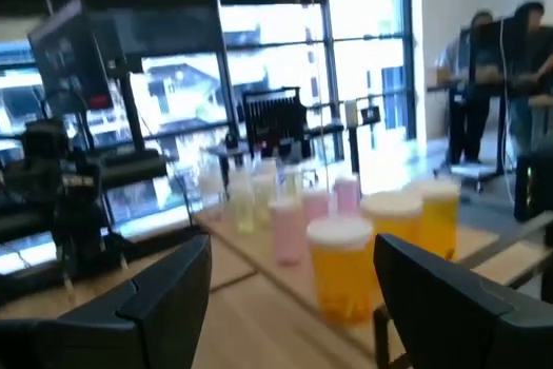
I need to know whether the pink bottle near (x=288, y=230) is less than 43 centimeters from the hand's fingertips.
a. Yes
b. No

a

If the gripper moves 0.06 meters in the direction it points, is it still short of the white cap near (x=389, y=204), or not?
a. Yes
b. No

a

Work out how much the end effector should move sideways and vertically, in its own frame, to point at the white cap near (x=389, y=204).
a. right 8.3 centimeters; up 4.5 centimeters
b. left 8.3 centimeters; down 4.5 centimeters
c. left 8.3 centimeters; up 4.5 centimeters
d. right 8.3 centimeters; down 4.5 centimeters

d

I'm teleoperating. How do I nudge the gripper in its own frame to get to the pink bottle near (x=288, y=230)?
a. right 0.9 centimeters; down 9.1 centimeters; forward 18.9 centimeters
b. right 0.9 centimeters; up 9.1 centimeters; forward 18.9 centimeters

a

